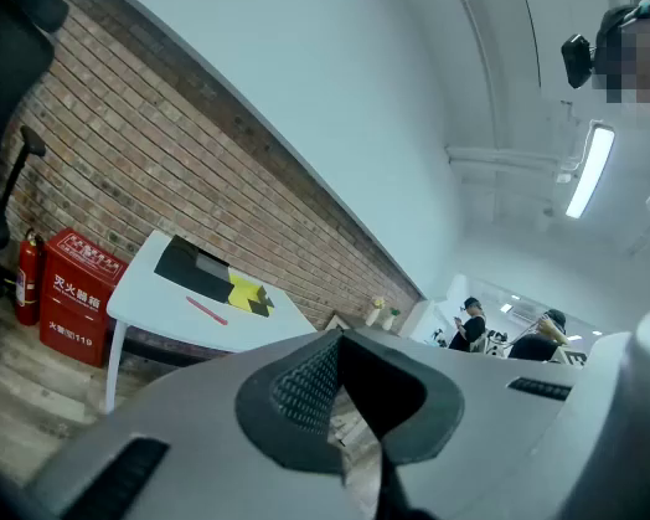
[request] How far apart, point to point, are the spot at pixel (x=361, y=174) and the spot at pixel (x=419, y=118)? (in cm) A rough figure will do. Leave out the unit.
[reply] 83
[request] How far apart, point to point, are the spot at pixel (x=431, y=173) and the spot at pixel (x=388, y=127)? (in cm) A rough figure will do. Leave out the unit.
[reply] 78
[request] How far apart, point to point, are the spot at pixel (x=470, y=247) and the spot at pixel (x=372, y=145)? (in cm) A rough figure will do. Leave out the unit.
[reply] 276
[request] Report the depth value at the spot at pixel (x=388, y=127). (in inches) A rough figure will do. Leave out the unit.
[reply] 40
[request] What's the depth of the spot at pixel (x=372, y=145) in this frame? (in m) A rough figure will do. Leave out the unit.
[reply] 1.02
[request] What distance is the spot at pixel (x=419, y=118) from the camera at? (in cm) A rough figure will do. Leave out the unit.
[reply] 116
